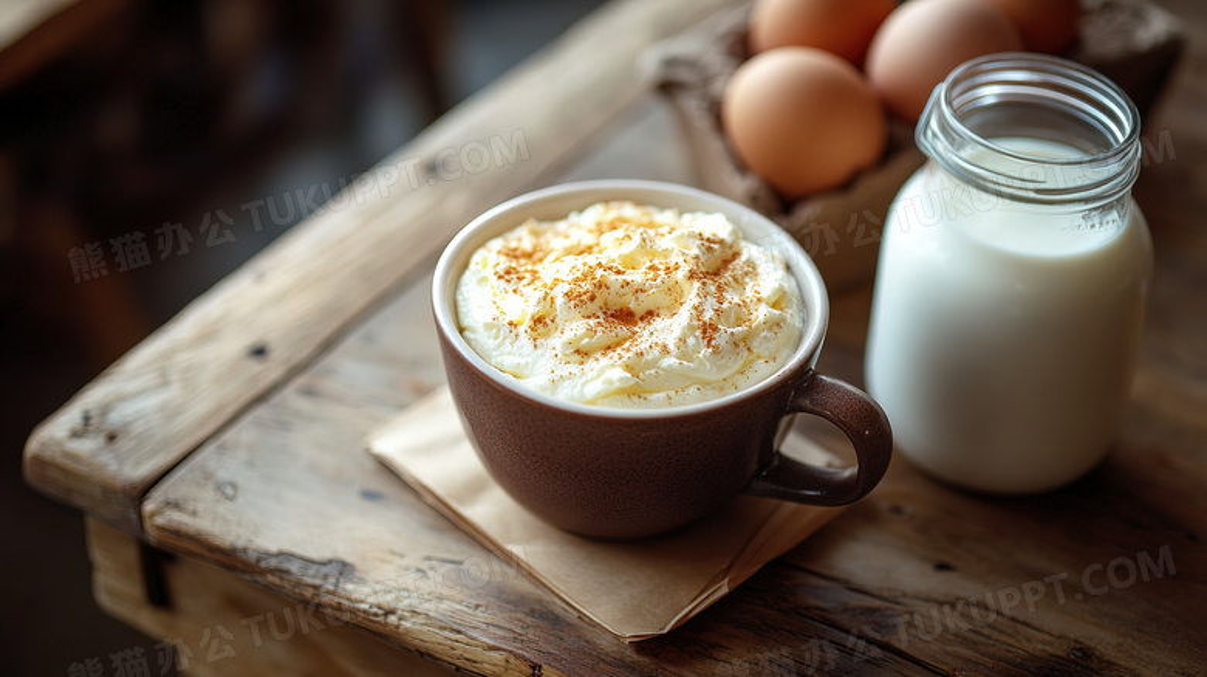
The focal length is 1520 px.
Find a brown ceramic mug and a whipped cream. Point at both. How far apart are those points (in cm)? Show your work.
Brown ceramic mug: pixel (661, 440), depth ~ 40.4 cm
Whipped cream: pixel (630, 307), depth ~ 42.9 cm
Offset in the image plane ~ 3.7 cm
Depth offset = 42.9 - 40.4 = 2.5 cm
Distance = sqrt(offset in the image plane**2 + depth offset**2) = sqrt(3.7**2 + 2.5**2) = 4.5 cm
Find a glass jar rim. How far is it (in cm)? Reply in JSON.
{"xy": [1037, 95], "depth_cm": 48.1}
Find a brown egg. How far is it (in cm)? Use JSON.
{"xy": [802, 120], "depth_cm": 52.6}
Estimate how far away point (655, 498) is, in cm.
42.3
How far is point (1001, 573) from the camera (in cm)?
45.5
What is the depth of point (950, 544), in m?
0.46
